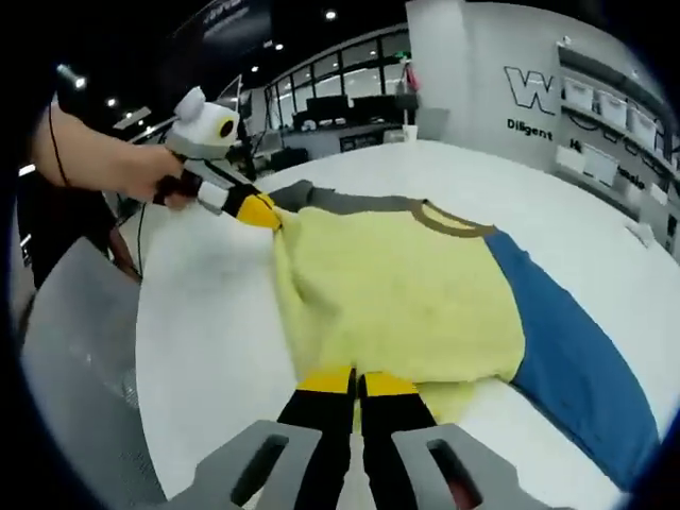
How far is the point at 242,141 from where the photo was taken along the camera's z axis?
0.680 metres

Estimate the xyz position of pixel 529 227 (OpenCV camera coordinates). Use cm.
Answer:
(28.7, -6.2, 28.0)

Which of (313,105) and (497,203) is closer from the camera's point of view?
(497,203)

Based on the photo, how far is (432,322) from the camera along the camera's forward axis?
162 mm

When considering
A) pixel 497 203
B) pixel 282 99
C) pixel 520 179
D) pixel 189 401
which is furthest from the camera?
pixel 282 99

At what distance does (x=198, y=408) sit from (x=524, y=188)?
704mm

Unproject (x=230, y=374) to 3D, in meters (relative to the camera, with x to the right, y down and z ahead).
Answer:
(-0.101, 0.090, 0.150)

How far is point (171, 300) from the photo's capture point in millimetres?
225

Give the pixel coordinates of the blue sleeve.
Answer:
(574, 372)

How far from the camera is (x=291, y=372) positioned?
0.505 feet

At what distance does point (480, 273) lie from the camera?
0.208m

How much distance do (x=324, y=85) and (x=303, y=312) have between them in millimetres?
5224

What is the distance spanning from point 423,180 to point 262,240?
0.353 meters

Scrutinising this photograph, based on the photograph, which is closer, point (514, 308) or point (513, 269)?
point (514, 308)

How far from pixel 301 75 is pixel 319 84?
821 mm

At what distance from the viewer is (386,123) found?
2133mm

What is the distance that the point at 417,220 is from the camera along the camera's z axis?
305 millimetres

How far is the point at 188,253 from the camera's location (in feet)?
1.030
